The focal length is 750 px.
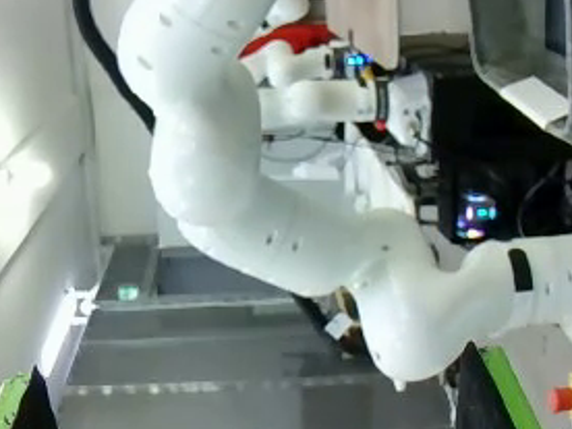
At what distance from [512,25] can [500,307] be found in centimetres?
35.6

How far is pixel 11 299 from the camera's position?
3987 millimetres

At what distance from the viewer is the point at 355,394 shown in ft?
15.662

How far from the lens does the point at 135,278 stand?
19.214 feet

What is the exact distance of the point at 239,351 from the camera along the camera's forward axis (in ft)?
16.668

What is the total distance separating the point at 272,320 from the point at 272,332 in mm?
157

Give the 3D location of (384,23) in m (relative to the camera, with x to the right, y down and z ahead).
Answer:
(0.282, -0.534, 2.079)

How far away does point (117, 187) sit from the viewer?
20.558 ft

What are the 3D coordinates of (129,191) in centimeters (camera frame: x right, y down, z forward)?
(-131.3, -19.1, 628.2)

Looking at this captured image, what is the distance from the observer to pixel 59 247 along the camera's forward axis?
4.950 m

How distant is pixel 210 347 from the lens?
510.9 centimetres

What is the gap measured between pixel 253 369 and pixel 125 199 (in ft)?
6.988

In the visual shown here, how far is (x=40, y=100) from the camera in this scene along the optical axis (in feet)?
15.658

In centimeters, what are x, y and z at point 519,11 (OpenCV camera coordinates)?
(29.9, -25.5, 90.9)

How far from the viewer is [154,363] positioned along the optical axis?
4.864m
